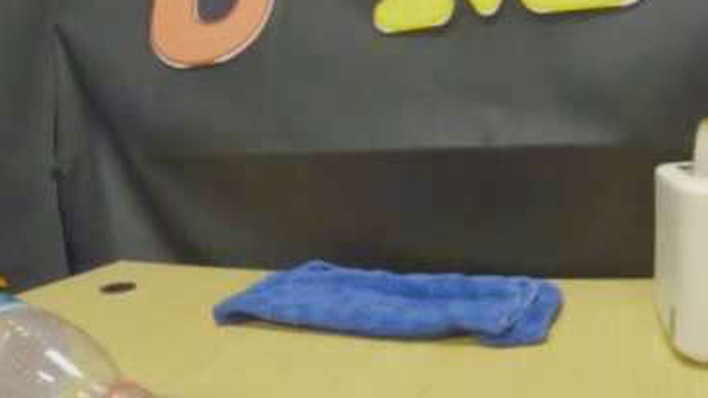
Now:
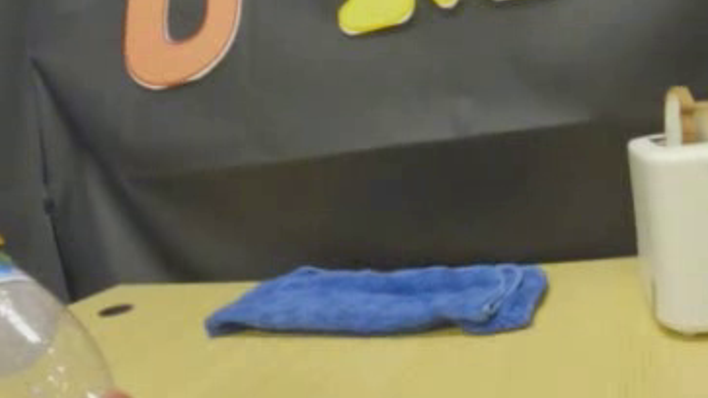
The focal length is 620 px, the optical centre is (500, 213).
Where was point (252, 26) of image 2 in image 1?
[285, 14]
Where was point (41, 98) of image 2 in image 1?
[61, 67]
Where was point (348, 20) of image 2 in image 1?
[383, 18]
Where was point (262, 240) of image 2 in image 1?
[273, 228]
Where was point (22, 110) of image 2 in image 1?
[40, 77]
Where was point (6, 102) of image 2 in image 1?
[25, 68]
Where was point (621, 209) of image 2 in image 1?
[641, 231]
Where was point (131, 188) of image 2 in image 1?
[143, 163]
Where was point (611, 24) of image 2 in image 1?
[648, 47]
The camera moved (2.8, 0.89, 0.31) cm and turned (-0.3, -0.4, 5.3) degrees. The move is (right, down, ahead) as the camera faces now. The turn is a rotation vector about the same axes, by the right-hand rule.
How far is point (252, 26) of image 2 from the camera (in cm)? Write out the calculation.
Same point in image 1: (285, 14)
Lens distortion: too large to triangulate
Estimated depth ≈ 83.4 cm
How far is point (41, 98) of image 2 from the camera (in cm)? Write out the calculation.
Same point in image 1: (61, 67)
Lens distortion: too large to triangulate
Estimated depth ≈ 95.7 cm
